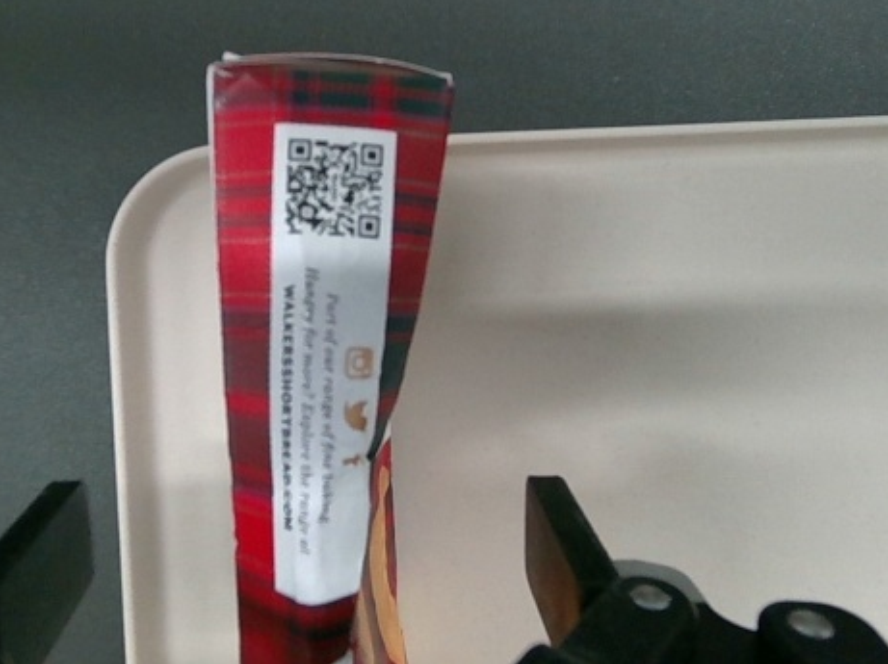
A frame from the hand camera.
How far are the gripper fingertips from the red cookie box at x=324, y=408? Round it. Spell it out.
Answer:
six centimetres
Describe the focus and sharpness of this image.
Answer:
The image is somewhat soft and grainy, so the small printed text looks slightly blurry.
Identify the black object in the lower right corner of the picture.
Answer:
It is part of a black gripper, with a pointed finger and round silver fasteners.
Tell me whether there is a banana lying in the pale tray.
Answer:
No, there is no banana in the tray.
